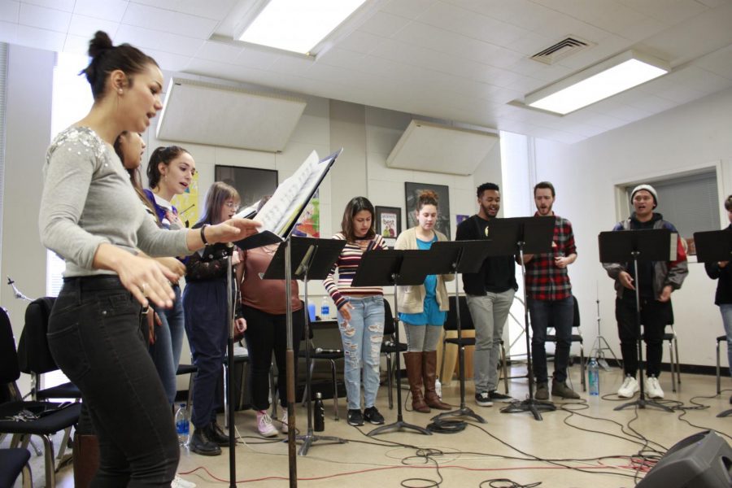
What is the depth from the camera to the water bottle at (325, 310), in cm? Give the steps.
Edge pixels: (325, 297), (325, 320)
Actual size across the view ~ 24.8 cm
Size in the image = 320 - 297 = 23 px
Focal length ~ 520 px
Distance = focal length * actual size / size in the image = 520 * 24.8 / 23 = 560.7 cm
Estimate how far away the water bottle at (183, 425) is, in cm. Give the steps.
Edge pixels: (181, 403), (184, 447)
Actual size across the view ~ 28.9 cm
Size in the image = sqrt((184 - 181)**2 + (447 - 403)**2) = 44 px
Distance = focal length * actual size / size in the image = 520 * 28.9 / 44 = 341.5 cm
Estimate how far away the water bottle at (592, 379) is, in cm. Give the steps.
Edge pixels: (592, 358), (594, 396)
Actual size across the view ~ 33.7 cm
Size in the image = sqrt((594 - 592)**2 + (396 - 358)**2) = 38 px
Distance = focal length * actual size / size in the image = 520 * 33.7 / 38 = 461.2 cm
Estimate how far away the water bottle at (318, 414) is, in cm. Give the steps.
Edge pixels: (318, 392), (318, 432)
Actual size across the view ~ 24.4 cm
Size in the image = 432 - 392 = 40 px
Distance = focal length * actual size / size in the image = 520 * 24.4 / 40 = 317.2 cm
